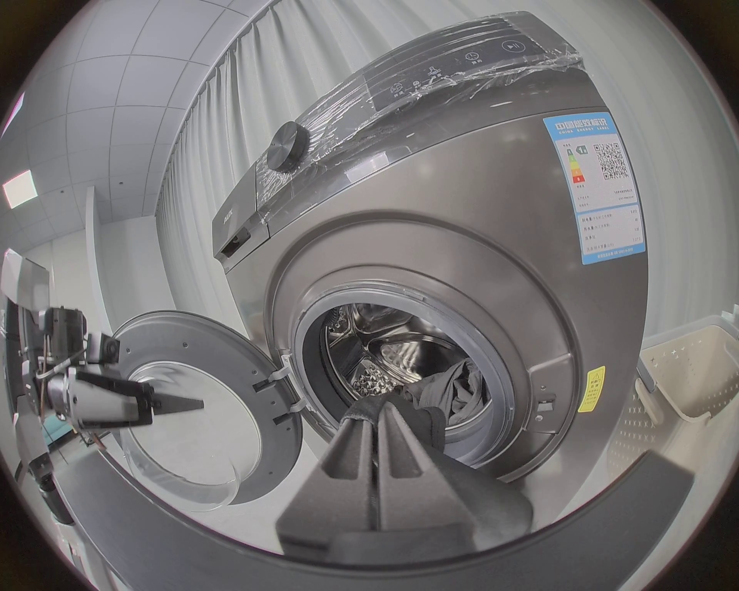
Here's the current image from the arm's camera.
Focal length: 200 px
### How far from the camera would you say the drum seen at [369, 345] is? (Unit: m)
0.642

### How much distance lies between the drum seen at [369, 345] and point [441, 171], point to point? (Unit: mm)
573

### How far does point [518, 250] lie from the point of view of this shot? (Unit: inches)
5.0

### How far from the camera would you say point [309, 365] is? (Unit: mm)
330

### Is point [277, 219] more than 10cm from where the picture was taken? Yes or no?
yes

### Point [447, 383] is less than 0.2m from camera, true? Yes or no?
no

